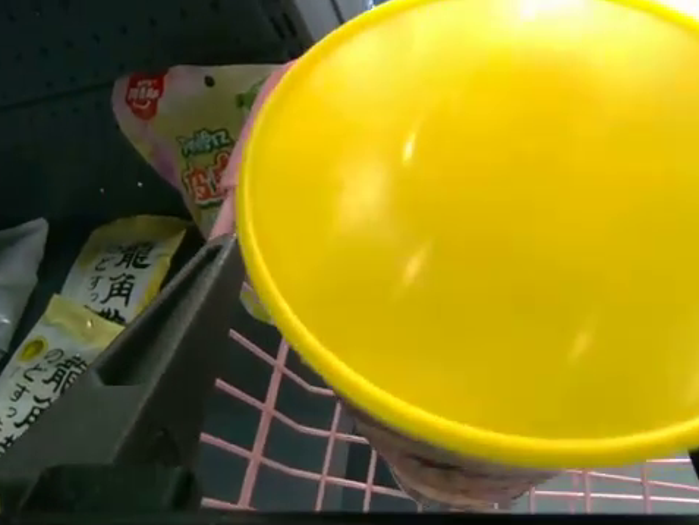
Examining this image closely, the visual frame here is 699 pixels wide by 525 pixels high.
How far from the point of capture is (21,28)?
354 mm

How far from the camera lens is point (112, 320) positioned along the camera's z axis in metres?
0.474

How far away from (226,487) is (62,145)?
1.103 ft

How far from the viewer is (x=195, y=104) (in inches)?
12.51

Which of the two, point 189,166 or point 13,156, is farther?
point 13,156

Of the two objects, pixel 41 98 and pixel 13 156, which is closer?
pixel 41 98

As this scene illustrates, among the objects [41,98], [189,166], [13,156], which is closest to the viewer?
[189,166]

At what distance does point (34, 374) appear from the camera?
18.08 inches

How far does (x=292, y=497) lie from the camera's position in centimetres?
34.1

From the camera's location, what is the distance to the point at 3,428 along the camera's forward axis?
0.441 metres

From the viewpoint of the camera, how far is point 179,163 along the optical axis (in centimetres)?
34.8

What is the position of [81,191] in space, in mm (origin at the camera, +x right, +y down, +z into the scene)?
(-276, -73, 523)

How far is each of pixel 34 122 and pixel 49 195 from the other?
0.121 m

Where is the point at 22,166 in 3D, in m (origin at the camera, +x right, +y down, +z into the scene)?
(-0.320, -0.095, 0.504)

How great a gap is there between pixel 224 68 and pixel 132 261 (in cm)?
26.2

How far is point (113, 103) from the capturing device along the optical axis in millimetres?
354

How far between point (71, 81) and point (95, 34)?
0.200ft

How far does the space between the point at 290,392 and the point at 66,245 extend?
1.181ft

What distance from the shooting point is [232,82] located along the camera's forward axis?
30.5 centimetres

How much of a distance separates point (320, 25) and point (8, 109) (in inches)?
11.52

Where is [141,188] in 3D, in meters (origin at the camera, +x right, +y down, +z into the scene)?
(-0.205, -0.073, 0.498)

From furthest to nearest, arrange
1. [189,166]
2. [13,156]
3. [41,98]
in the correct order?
[13,156], [41,98], [189,166]
